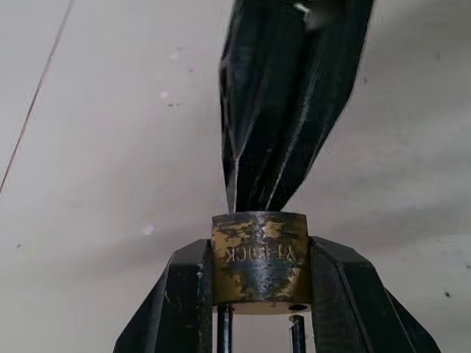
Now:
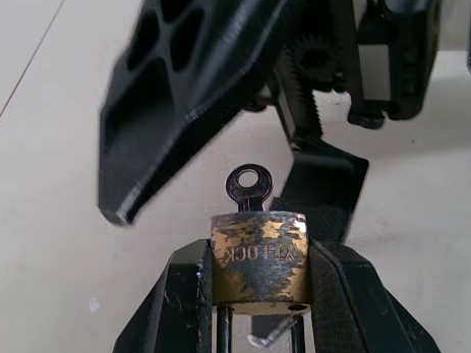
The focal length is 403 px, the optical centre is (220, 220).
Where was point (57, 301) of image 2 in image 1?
[113, 231]
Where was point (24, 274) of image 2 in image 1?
[81, 209]
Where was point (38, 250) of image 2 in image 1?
[92, 185]
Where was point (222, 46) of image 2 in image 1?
moved
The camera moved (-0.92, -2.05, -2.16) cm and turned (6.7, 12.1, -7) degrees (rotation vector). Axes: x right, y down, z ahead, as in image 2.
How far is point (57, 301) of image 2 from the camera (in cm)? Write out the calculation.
Same point in image 1: (113, 231)
Lens distortion: small
Without the rotation = (113, 231) rotated by (-6.7, -12.1, 7) degrees = (10, 262)
Shift in x = 10 - 57 = -47 px
Pixels from centre = 10 - 220 = -210 px
Depth = (focal length × move right - pixels from centre × move ahead) / shift = (403 × (-0.92) - (-210) × (-2.16)) / (-47) = (-370.76 - 453.6) / (-47) = -824.36 / (-47) = 17.5 cm
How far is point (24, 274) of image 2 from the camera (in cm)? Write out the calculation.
Same point in image 1: (81, 209)
Lens distortion: small
Without the rotation = (81, 209) rotated by (-6.7, -12.1, 7) degrees = (-24, 233)
Shift in x = -24 - 24 = -48 px
Pixels from centre = -24 - 220 = -244 px
Depth = (focal length × move right - pixels from centre × move ahead) / shift = (403 × (-0.92) - (-244) × (-2.16)) / (-48) = (-370.76 - 527.04) / (-48) = -897.8 / (-48) = 18.7 cm
